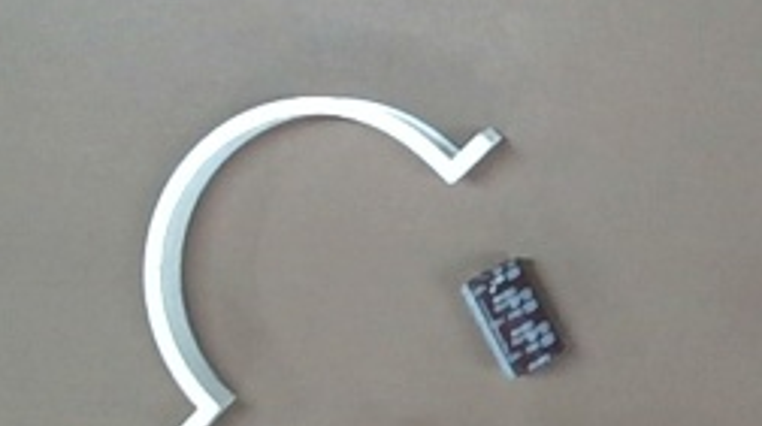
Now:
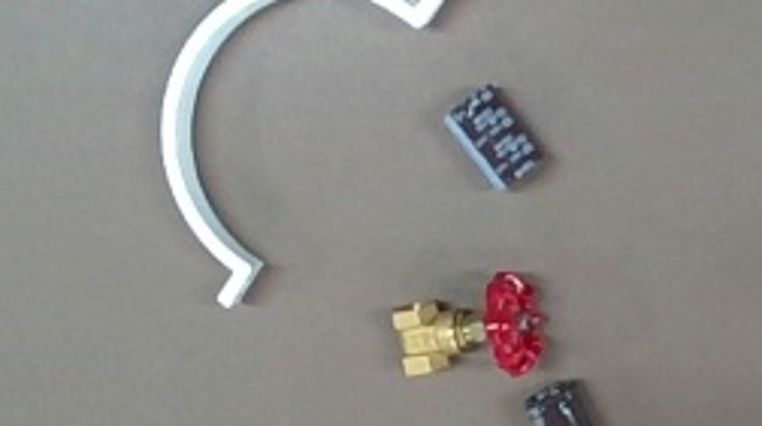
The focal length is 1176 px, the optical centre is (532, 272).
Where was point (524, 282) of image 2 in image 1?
out of view
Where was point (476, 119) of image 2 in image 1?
[496, 297]
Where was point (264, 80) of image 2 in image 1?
[272, 200]
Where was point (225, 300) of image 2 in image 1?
out of view
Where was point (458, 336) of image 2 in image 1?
out of view
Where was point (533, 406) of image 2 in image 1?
out of view
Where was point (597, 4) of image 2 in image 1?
[656, 189]
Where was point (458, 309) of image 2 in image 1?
out of view
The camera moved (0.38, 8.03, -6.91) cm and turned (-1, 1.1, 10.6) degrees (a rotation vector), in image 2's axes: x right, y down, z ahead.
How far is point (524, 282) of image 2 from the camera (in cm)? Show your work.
In image 1: out of view, so can't triangulate
Estimated depth ≈ 58.7 cm
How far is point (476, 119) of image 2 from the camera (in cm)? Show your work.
In image 1: (496, 297)
Lens distortion: small
With the camera's turn undone = (496, 297) rotated by (1, -1.1, -10.6) degrees = (477, 285)
Shift in y = 285 - 119 = 166 px
Pixels from centre = 285 - 272 = 13 px
Depth = (focal length × move down - pixels from centre × move ahead) / shift = (1176 × 8.03 - 13 × (-6.91)) / 166 = (9443.28 - (-89.83)) / 166 = 9533.11 / 166 = 57.4 cm
